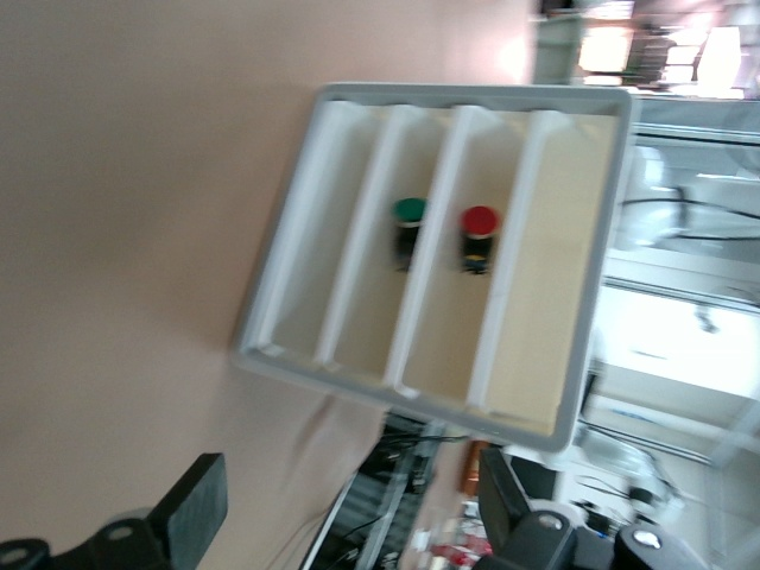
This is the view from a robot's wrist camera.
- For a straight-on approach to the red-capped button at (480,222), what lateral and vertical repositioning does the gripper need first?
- Right by 10.7 centimeters and up by 10.3 centimeters.
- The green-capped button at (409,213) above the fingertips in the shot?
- Yes.
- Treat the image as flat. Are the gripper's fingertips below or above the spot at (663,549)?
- Above.
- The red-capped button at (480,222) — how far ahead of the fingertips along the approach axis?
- About 31.0 centimeters.
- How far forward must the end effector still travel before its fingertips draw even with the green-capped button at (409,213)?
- About 31.0 centimeters.
